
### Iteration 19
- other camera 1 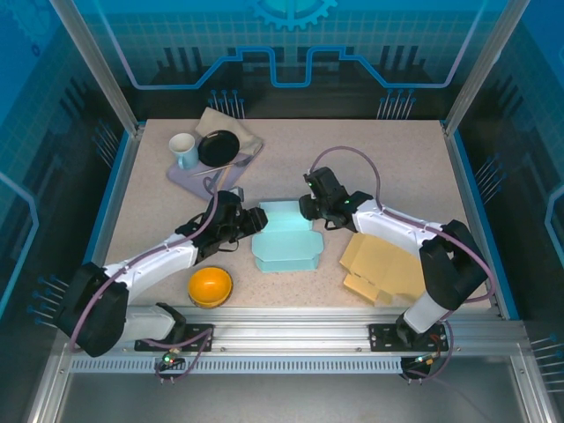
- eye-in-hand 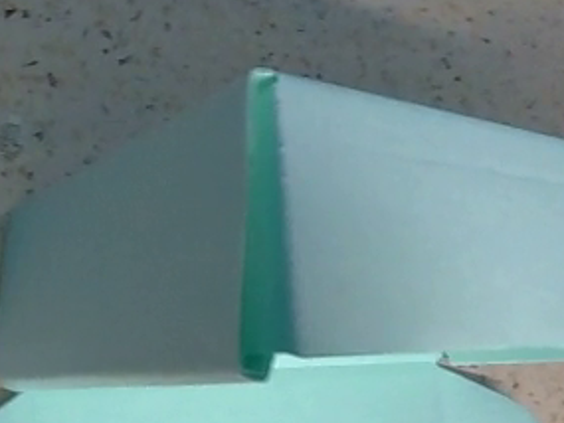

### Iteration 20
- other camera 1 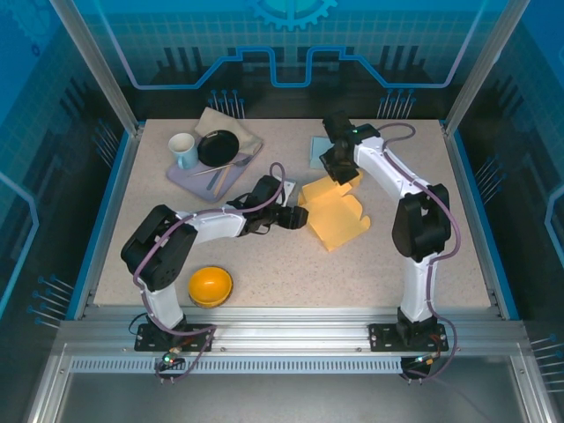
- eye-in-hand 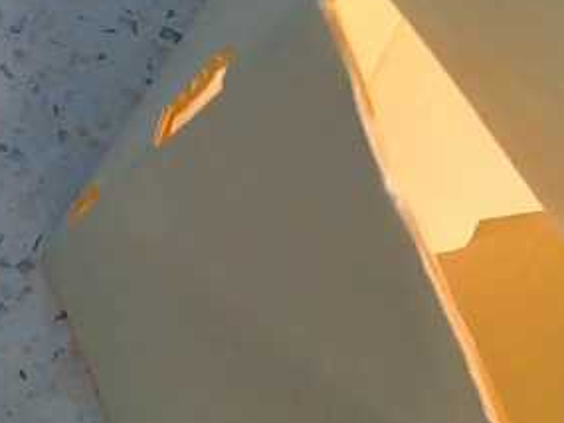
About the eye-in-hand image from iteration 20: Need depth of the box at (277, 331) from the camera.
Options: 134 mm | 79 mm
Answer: 79 mm
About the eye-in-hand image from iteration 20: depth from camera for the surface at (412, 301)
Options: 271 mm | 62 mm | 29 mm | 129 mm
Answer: 62 mm
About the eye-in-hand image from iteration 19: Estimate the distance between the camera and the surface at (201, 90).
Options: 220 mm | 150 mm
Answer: 220 mm
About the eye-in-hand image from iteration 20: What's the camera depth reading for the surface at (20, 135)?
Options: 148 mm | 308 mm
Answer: 148 mm
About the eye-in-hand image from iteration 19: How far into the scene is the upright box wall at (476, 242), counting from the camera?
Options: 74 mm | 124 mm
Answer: 124 mm
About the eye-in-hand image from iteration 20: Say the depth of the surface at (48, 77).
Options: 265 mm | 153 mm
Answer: 153 mm
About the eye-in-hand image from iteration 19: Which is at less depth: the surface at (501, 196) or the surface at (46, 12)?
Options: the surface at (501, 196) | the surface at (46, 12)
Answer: the surface at (501, 196)
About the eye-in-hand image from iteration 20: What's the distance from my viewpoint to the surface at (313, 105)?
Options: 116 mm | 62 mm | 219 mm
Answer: 62 mm
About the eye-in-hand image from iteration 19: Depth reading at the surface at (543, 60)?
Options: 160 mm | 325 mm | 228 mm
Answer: 325 mm
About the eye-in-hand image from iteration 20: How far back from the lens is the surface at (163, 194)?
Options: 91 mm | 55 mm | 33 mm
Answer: 91 mm
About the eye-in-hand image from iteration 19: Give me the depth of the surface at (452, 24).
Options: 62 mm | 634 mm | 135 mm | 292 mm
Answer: 292 mm
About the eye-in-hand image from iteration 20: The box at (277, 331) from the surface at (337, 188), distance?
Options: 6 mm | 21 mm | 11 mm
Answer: 21 mm
